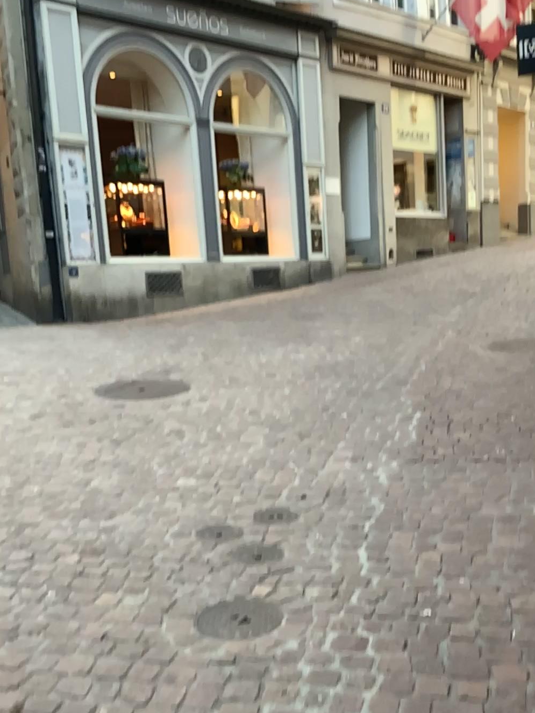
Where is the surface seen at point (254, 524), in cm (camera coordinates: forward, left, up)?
(359, 6, -71)

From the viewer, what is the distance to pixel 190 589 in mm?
2995

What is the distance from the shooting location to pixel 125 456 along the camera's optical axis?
4.64 m

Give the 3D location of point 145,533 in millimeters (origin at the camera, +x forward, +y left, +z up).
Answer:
(3547, 507, -735)

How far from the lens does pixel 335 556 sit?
10.5 feet

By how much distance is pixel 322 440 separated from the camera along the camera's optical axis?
4.83 metres

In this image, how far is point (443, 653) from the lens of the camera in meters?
2.45

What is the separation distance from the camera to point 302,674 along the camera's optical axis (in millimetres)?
2387

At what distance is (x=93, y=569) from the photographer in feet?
10.5

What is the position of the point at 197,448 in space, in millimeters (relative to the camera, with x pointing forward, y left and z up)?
(4778, 388, -514)

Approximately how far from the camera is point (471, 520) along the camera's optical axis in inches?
136

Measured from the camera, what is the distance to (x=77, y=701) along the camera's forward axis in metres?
2.31
